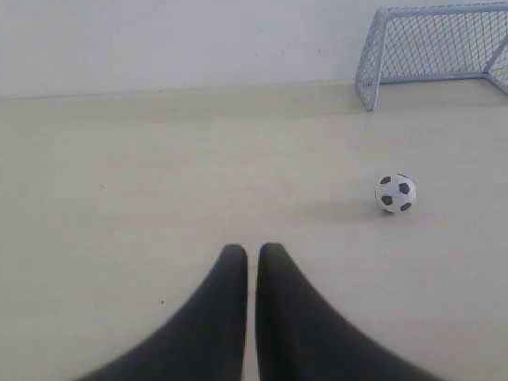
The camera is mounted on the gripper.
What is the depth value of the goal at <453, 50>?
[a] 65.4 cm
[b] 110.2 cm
a
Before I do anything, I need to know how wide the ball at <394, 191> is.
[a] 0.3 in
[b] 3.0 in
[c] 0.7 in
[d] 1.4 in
d
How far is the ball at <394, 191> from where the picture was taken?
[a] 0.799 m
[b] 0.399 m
b
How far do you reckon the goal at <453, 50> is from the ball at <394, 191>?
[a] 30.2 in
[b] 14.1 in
b
